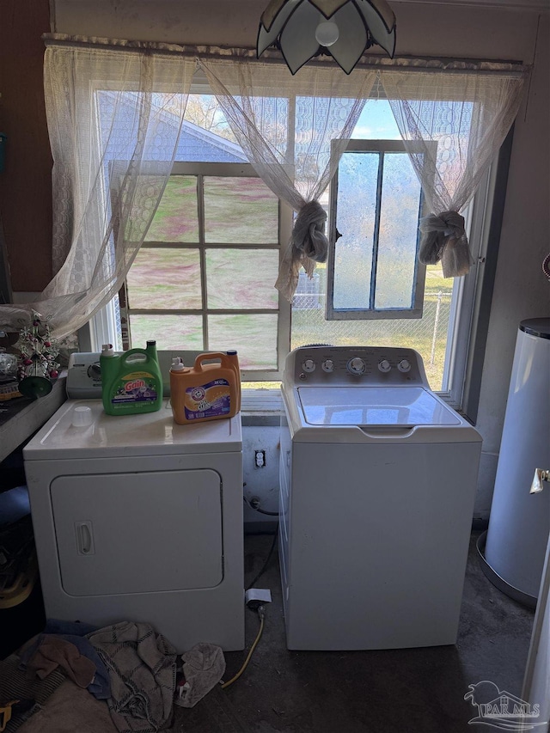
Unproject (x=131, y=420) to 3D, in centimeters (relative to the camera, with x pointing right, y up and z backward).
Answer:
(-55, -21, -181)

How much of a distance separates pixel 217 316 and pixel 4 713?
171 centimetres

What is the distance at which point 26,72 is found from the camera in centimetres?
196

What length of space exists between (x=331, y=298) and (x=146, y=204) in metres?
0.97

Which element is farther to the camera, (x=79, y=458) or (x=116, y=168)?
(x=116, y=168)

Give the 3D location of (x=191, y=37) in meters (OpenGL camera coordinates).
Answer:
(-0.35, 1.37, -1.98)

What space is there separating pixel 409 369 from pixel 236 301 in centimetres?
91

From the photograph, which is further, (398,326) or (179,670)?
(398,326)

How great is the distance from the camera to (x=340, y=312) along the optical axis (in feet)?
7.91

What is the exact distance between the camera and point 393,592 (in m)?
1.77

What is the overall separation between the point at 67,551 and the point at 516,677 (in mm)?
1724

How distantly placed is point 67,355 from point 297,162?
138cm

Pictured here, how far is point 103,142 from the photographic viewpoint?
2.00 meters

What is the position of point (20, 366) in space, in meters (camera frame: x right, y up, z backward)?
(-1.00, 0.00, -1.86)

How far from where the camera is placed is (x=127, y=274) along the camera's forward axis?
228cm

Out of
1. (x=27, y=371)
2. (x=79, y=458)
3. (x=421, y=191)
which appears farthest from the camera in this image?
(x=421, y=191)

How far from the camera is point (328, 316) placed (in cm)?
241

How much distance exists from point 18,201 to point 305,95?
133cm

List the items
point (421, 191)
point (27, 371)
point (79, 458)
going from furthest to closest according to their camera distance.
point (421, 191), point (27, 371), point (79, 458)

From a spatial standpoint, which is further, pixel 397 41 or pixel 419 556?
pixel 397 41

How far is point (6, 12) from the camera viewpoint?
6.24 ft

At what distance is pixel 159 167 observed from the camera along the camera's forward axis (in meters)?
2.00

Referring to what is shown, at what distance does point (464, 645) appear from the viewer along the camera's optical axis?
1917 millimetres
